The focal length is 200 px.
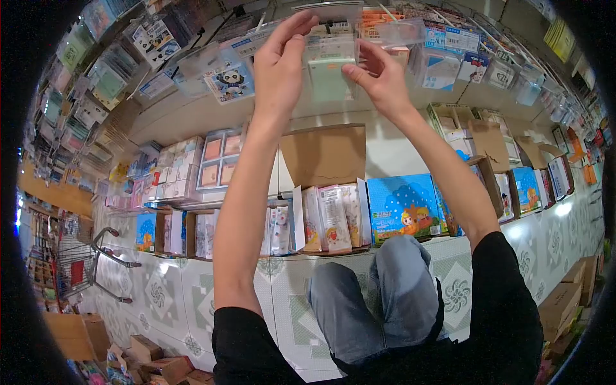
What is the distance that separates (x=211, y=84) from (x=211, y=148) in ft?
1.959

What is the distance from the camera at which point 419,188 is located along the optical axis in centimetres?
62.8

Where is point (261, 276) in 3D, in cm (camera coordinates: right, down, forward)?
(-26.3, 38.9, 84.7)

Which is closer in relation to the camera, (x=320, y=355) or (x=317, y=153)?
(x=317, y=153)

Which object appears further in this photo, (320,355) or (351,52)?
(320,355)

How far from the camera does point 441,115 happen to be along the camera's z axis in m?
0.721

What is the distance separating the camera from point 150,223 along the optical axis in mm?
836

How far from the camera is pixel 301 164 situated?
1.958ft

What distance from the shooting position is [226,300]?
235mm

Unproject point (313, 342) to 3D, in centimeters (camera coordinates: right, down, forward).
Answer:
(-2.0, 69.7, 73.8)

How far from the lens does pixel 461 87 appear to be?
2.105ft

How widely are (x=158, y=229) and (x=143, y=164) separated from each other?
409 millimetres

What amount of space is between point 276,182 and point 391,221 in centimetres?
47.1

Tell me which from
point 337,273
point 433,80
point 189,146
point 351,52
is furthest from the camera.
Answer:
point 189,146

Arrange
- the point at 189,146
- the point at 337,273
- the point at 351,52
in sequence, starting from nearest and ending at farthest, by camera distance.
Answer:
the point at 351,52
the point at 337,273
the point at 189,146

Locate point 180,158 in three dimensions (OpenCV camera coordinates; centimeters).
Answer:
(-67.0, -17.4, 78.4)

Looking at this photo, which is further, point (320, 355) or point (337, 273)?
point (320, 355)

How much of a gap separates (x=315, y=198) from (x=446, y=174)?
464 mm

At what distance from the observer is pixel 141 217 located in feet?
2.756

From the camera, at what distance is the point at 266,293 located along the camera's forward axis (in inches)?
32.35

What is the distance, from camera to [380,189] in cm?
64.3

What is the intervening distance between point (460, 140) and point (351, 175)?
1.765 ft

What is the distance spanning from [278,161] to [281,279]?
529 mm
